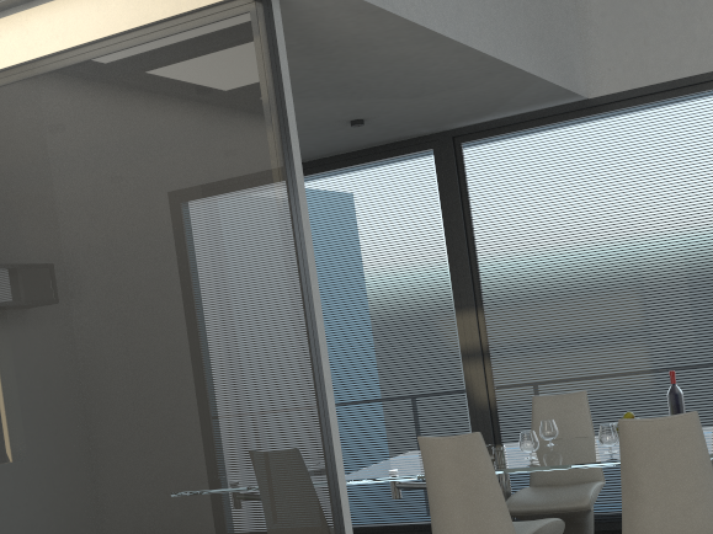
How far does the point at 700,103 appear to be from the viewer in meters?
6.47

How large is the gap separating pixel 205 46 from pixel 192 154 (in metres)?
0.39

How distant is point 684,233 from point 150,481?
4.41 m

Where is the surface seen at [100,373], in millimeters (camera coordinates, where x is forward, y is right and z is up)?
(2906, -670, -281)

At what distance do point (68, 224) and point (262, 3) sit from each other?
135 cm

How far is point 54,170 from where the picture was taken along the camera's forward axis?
9.47ft

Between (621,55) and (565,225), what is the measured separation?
1.09m

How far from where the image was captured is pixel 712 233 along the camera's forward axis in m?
6.41

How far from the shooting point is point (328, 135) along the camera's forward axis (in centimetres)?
692

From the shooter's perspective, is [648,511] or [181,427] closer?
[181,427]

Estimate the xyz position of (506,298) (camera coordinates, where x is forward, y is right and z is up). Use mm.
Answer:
(7085, 982, -205)

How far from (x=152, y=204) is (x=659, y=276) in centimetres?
419

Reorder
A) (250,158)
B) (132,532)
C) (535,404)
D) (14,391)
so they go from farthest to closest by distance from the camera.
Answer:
(535,404), (250,158), (132,532), (14,391)

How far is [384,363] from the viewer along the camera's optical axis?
749 centimetres

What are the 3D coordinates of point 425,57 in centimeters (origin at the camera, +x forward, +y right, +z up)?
(523, 33, 99)

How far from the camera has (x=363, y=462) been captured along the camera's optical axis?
24.9ft

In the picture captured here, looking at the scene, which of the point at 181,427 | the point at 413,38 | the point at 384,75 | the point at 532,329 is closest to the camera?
the point at 181,427

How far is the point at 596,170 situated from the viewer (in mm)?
6752

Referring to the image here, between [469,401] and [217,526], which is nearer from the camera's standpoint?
[217,526]

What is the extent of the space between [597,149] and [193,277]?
13.3ft

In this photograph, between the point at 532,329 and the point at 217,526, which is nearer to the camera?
the point at 217,526

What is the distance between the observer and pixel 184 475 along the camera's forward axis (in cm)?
313

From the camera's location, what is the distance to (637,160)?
666cm
